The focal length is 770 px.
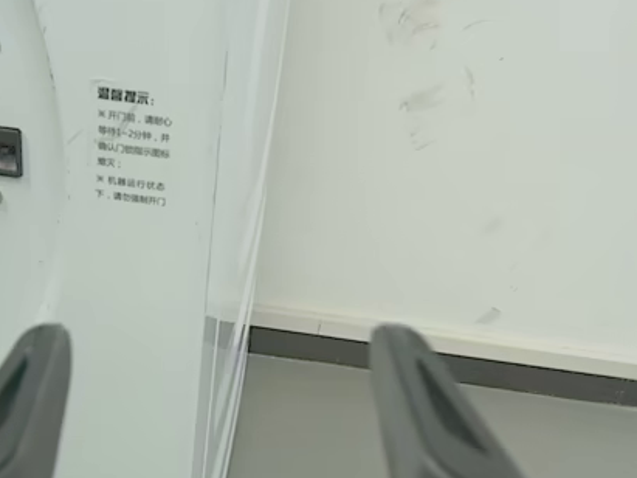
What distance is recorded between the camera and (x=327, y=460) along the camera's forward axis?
88.6 centimetres

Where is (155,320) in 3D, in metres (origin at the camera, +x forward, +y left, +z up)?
(0.336, 0.074, -0.036)

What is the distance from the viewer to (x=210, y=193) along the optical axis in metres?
0.310

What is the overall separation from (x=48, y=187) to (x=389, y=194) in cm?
66.9

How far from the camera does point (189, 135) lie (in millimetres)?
298

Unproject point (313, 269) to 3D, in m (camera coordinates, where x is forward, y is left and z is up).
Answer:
(1.011, 0.009, -0.039)

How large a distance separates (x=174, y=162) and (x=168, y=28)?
2.01 inches

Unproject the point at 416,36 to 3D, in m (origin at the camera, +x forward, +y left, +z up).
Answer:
(0.886, -0.103, 0.223)

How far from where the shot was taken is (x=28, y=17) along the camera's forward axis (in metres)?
0.296

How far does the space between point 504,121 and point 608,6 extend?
6.00 inches

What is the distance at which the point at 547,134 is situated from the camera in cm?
92.3

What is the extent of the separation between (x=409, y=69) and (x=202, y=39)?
25.39 inches

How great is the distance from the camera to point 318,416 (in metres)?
0.954

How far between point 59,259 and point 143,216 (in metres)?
0.046

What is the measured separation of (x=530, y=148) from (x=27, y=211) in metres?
0.711

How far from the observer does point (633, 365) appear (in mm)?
1027

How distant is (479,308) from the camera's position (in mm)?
1017

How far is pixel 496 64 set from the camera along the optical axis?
896 mm
